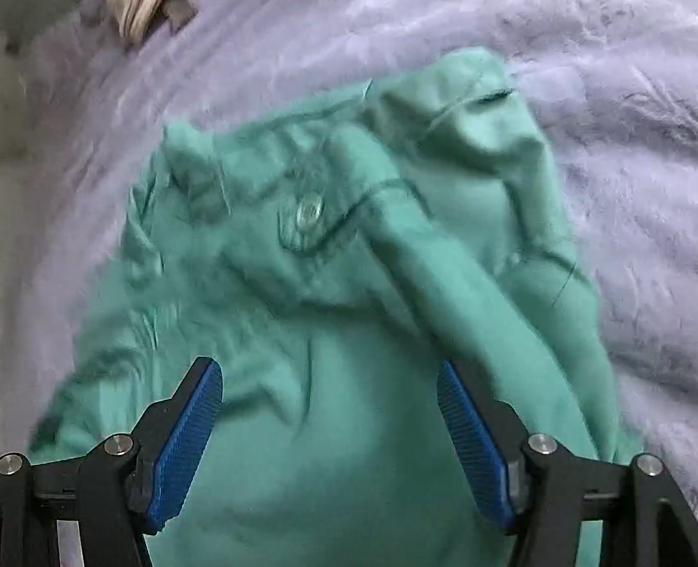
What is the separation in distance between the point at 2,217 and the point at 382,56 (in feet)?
7.23

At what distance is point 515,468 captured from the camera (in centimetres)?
7.0

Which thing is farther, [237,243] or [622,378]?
[237,243]

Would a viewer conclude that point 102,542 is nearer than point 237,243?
Yes

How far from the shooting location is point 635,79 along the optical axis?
0.435 feet

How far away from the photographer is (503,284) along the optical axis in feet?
0.53

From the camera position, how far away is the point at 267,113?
25.7cm

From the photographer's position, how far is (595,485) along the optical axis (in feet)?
0.21

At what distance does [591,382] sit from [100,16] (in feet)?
4.19

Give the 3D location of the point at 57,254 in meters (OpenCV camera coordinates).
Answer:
(-0.481, -0.041, 0.527)

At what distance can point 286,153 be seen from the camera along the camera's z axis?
0.24 m

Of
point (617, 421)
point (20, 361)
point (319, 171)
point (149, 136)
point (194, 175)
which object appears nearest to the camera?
point (617, 421)

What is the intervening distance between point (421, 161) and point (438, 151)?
0.01 meters

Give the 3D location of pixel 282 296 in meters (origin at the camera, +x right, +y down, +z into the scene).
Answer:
(-0.037, 0.007, 0.221)

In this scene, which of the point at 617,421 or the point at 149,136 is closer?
the point at 617,421

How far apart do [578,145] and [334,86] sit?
0.521 feet

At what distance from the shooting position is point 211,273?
256 millimetres

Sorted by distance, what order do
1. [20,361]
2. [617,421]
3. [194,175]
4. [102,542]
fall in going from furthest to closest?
[20,361] → [194,175] → [617,421] → [102,542]

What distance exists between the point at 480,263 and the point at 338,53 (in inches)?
7.09

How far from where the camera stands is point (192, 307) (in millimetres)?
266

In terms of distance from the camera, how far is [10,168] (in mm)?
1522

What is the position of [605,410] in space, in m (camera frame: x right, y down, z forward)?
(0.098, 0.050, 0.123)

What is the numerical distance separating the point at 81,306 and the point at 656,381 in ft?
1.84
